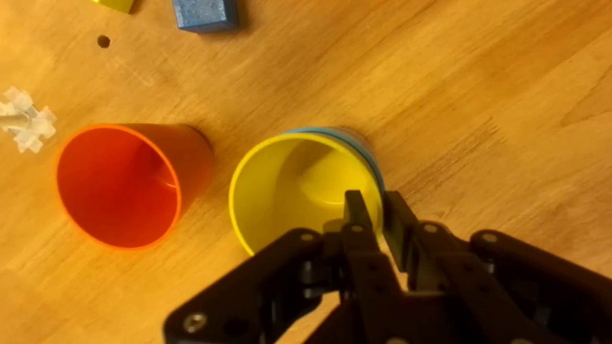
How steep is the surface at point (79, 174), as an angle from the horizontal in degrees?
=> 81 degrees
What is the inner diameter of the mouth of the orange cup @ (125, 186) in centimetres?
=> 7.2 cm
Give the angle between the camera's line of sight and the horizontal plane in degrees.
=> 73 degrees
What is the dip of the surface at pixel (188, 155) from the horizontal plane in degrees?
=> 82 degrees
